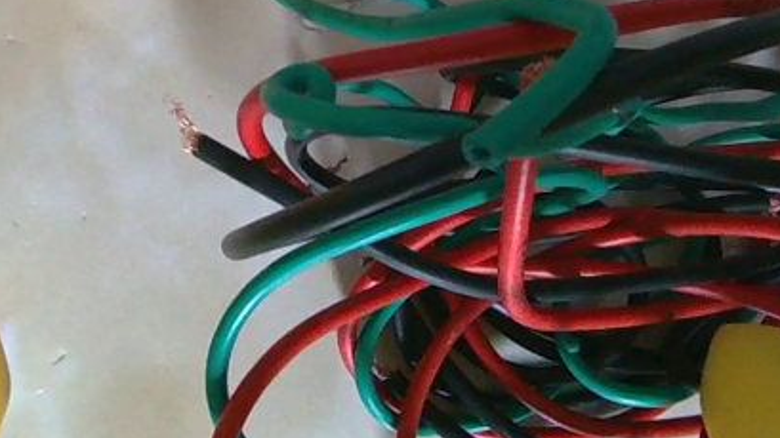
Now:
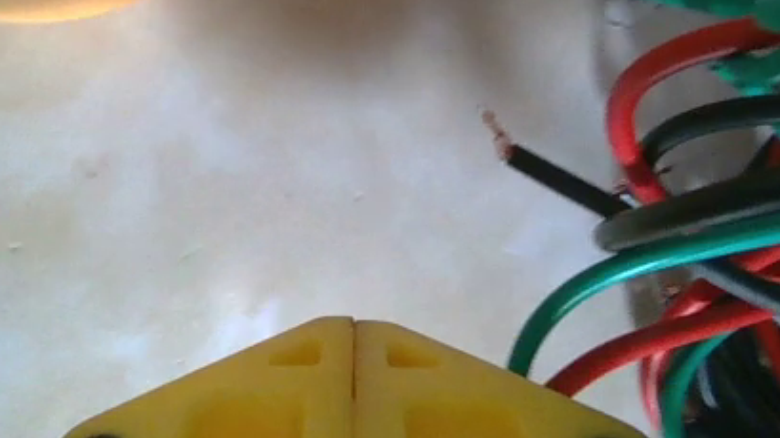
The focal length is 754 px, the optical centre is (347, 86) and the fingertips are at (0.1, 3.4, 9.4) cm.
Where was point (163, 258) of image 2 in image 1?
out of view
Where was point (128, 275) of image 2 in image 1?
out of view
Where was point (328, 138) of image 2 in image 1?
[51, 164]
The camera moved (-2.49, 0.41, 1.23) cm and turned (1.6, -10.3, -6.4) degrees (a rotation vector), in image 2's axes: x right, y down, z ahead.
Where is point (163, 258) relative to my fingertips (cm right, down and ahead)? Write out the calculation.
Match in image 1: out of view, so can't triangulate
Depth: about 11.5 cm
Right of the camera = (x - centre x) * depth / focal length = (163 - 347) * 11.5 / 754 = -2.8 cm
Down from the camera = (y - centre y) * depth / focal length = (258 - 86) * 11.5 / 754 = 2.6 cm
From the fingertips = (right, down, depth) - fingertips = (-2.8, 2.6, 11.5) - (0.1, 3.4, 9.4) = (-2.9, -0.8, 2.1) cm
Between the fingers? no
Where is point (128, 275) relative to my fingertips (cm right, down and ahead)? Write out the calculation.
Match in image 1: out of view, so can't triangulate
Depth: about 11.5 cm
Right of the camera = (x - centre x) * depth / focal length = (128 - 347) * 11.5 / 754 = -3.3 cm
Down from the camera = (y - centre y) * depth / focal length = (275 - 86) * 11.5 / 754 = 2.9 cm
From the fingertips = (right, down, depth) - fingertips = (-3.3, 2.9, 11.5) - (0.1, 3.4, 9.4) = (-3.4, -0.5, 2.1) cm
Between the fingers? no
